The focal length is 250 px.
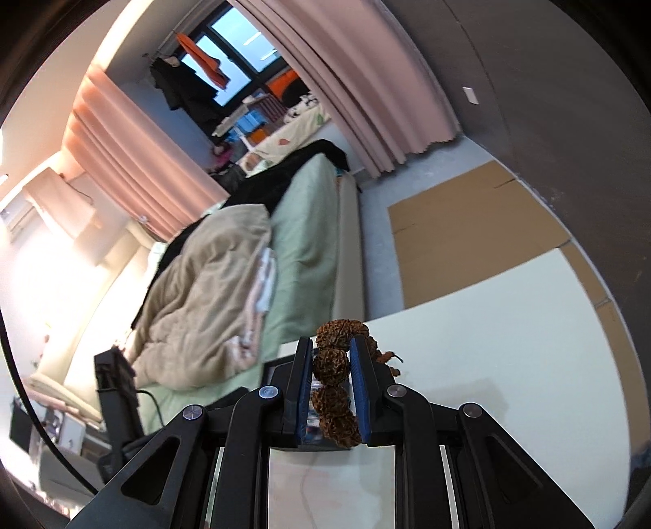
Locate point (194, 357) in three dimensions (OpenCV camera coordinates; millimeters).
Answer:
(-278, 160, 447)

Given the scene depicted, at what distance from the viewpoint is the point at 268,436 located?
64 millimetres

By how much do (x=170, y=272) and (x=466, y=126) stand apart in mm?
1691

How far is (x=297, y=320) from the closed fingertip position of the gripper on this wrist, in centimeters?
38.4

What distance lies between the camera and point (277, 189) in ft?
3.323

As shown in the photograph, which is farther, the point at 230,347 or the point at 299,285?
the point at 299,285

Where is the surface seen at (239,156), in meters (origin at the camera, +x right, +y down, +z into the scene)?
(-0.806, -1.109, 1.950)

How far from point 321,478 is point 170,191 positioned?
217.5 cm

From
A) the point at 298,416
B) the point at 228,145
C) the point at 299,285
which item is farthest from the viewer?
the point at 228,145

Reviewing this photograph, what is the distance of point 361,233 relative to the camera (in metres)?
1.313

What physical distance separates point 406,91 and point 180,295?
151.6 cm

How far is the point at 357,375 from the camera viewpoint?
0.092m

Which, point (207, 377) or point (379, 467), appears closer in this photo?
point (379, 467)

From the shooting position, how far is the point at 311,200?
0.828 meters

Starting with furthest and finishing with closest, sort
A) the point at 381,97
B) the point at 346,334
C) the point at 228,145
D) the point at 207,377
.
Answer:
the point at 228,145, the point at 381,97, the point at 207,377, the point at 346,334

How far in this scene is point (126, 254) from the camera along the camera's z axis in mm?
1792

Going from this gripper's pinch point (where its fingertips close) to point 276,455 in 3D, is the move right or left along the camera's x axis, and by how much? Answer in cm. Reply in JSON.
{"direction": "left", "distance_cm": 7.3}

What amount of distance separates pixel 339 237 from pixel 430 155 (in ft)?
3.408

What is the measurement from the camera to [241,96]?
1.934m

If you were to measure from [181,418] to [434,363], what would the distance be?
9.75 inches

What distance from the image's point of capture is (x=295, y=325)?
19.45 inches

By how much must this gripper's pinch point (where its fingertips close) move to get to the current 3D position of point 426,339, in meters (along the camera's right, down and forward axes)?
(0.110, 0.031, 0.138)

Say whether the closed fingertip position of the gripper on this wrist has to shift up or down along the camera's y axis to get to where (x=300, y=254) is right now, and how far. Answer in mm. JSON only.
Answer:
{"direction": "up", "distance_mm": 102}

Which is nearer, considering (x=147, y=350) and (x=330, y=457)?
(x=330, y=457)

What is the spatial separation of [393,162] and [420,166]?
7.33 inches

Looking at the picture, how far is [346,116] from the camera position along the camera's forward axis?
123.1 cm

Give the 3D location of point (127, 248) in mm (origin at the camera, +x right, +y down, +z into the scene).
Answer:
(-1934, -309, 1815)
